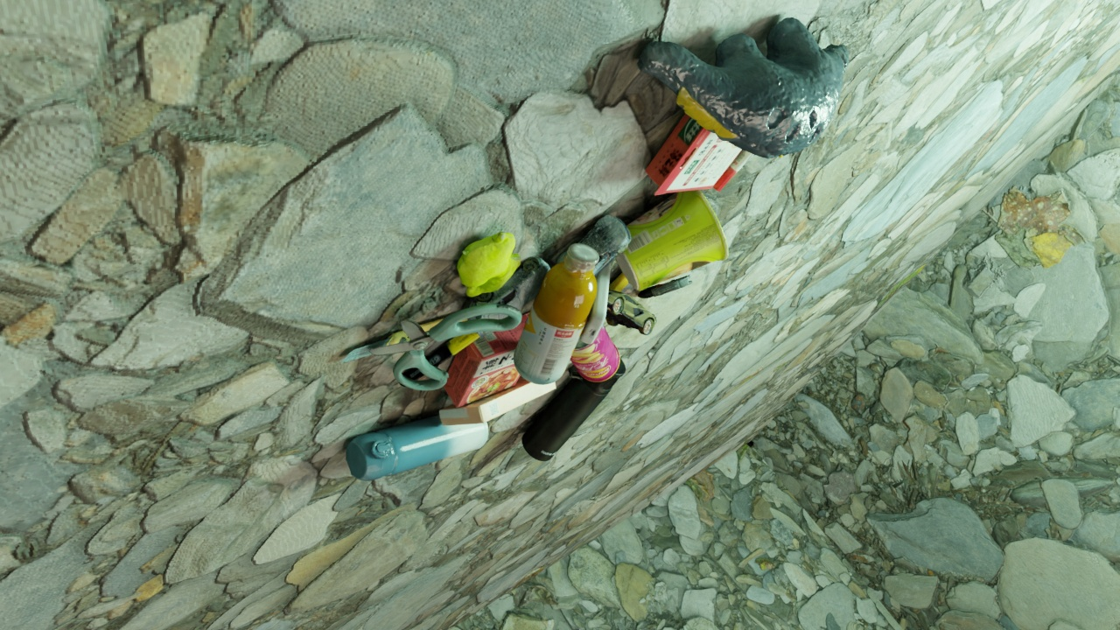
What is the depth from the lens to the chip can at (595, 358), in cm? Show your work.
Opposite edges: (578, 373), (615, 344)
Physical span across the view ~ 6.8 cm
Apparent span = sqrt((615 - 578)**2 + (373 - 344)**2) = 47 px
Focal length ~ 800 px
Distance = focal length * physical span / apparent span = 800 * 6.8 / 47 = 115.7 cm
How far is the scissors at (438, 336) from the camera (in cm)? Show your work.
Opposite edges: (399, 384), (497, 303)
Physical span across the view ~ 14.4 cm
Apparent span = sqrt((497 - 399)**2 + (384 - 303)**2) = 127 px
Distance = focal length * physical span / apparent span = 800 * 14.4 / 127 = 90.7 cm
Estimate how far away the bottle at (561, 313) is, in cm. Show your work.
Opposite edges: (588, 245), (531, 383)
Physical span across the view ~ 17.8 cm
Apparent span = sqrt((588 - 531)**2 + (383 - 245)**2) = 149 px
Distance = focal length * physical span / apparent span = 800 * 17.8 / 149 = 95.6 cm
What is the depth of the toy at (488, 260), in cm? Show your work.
Opposite edges: (458, 275), (518, 254)
Physical span across the view ~ 6.9 cm
Apparent span = sqrt((518 - 458)**2 + (275 - 254)**2) = 64 px
Distance = focal length * physical span / apparent span = 800 * 6.9 / 64 = 86.2 cm
